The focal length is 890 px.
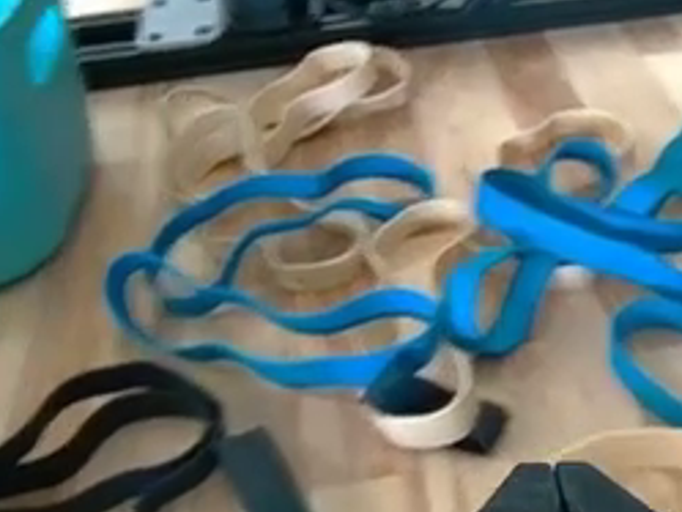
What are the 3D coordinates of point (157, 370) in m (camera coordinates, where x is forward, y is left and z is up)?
(0.369, 0.072, -0.047)

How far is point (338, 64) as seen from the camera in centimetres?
54.1

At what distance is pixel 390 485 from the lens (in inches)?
12.84

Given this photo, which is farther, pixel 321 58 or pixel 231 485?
pixel 321 58

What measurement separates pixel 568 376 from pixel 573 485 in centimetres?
27.1

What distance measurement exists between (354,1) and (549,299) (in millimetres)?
307

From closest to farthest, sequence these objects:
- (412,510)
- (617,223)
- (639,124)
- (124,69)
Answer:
(412,510) → (617,223) → (639,124) → (124,69)

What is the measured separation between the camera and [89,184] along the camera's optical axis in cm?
51.7

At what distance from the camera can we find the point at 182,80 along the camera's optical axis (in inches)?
23.55

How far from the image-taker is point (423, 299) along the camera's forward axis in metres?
0.366

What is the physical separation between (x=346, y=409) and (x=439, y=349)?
46 mm

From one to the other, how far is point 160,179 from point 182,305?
0.120 m

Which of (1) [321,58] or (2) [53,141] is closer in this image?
(2) [53,141]

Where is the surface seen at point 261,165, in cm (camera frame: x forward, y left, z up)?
(48.7, 3.9, 4.6)

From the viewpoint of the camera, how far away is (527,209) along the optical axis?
39.3cm

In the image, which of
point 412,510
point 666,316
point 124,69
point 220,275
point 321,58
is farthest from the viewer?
point 124,69

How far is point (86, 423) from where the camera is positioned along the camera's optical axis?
35.7 cm

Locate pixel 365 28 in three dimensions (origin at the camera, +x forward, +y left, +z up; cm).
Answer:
(59.6, -1.9, 14.5)

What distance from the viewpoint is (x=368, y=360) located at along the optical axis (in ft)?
1.125

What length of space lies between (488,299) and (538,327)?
0.025 m

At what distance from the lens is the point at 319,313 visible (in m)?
0.391

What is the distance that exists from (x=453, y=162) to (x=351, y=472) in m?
0.211
